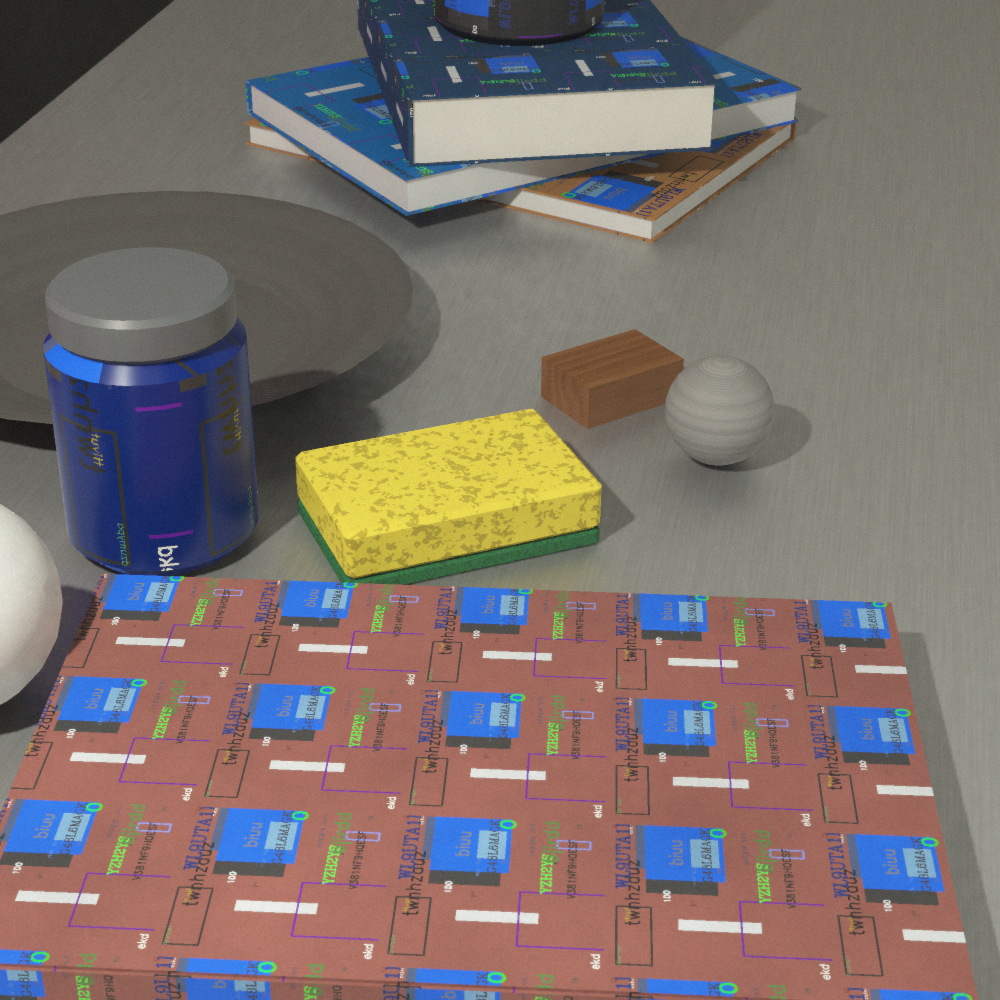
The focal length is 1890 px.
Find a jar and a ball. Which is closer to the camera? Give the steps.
Jar: pixel (151, 410), depth ≈ 59.0 cm
Ball: pixel (719, 410), depth ≈ 66.9 cm
Comparison: 59.0 < 66.9
Closer: jar
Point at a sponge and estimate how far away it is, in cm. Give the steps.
Position in the image: (447, 499)
Edges: (307, 526), (591, 473)
Span in pixels = √((591 - 307)² + (526 - 473)²) = 289 px
True span ≈ 9.9 cm
Depth = focal length × true span / span in pixels = 1890 × 9.9 / 289 = 64.7 cm
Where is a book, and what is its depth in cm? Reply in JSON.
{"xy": [537, 88], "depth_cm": 86.2}
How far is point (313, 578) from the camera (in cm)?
62.8
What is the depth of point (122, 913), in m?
0.466
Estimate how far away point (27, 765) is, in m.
0.514
